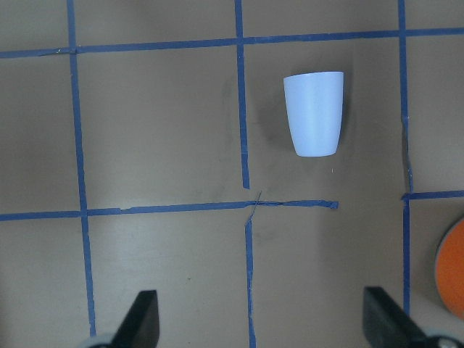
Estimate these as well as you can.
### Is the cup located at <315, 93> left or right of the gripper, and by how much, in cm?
right: 9cm

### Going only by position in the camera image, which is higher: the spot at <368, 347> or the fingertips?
the fingertips

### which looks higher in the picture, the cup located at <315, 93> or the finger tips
the cup located at <315, 93>

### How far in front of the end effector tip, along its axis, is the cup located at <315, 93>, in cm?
28cm

